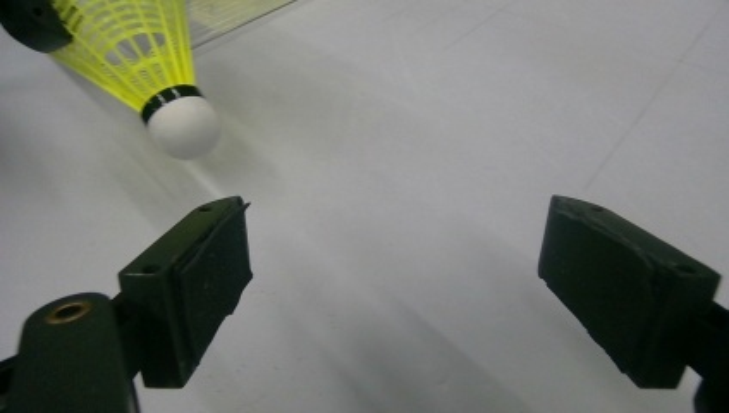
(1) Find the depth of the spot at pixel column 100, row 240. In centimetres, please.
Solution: 16.7 centimetres
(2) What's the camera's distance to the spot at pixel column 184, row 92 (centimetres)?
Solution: 14.4 centimetres
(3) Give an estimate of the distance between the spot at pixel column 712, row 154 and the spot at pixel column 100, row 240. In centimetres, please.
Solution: 28.6 centimetres
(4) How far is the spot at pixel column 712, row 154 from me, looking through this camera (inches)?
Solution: 6.9 inches
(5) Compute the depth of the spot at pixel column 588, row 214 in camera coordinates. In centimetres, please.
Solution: 8.4 centimetres
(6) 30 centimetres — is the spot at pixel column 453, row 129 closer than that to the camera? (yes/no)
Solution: Yes
